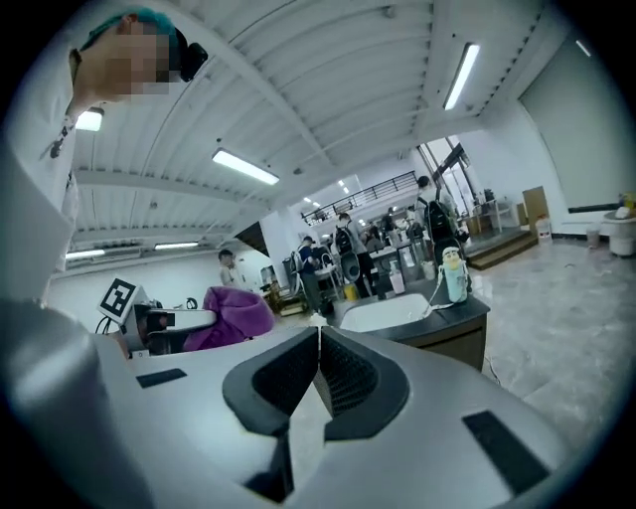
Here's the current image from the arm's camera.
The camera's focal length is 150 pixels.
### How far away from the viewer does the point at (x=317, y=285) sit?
Roughly 2890 millimeters.

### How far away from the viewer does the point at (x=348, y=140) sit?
Roughly 2297 millimeters.

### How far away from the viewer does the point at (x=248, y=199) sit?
Roughly 3114 millimeters.

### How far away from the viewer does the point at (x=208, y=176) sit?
Roughly 1945 millimeters.

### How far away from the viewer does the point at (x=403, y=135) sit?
Roughly 2393 millimeters.

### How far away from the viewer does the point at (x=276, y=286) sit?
Roughly 3999 millimeters.

